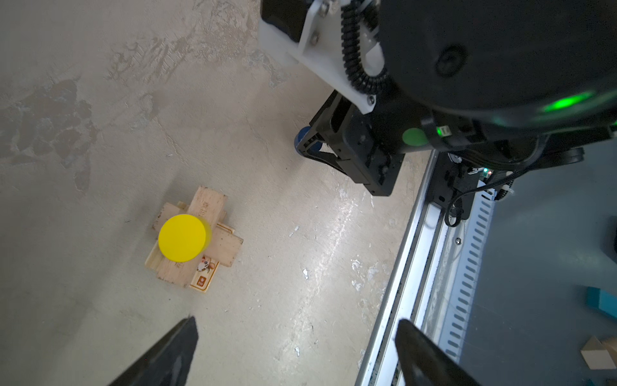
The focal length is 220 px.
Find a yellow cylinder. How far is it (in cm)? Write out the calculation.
Position in the image: (182, 237)
Edges: (170, 218), (197, 254)
Size in pixels = sqrt((197 - 170)^2 + (254 - 218)^2) = 45 px
True size ≈ 2.9 cm
Depth = focal length * true size / size in pixels = 220 * 2.9 / 45 = 14.2 cm
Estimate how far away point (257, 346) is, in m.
0.243
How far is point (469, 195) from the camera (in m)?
0.322
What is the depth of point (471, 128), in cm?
11.3
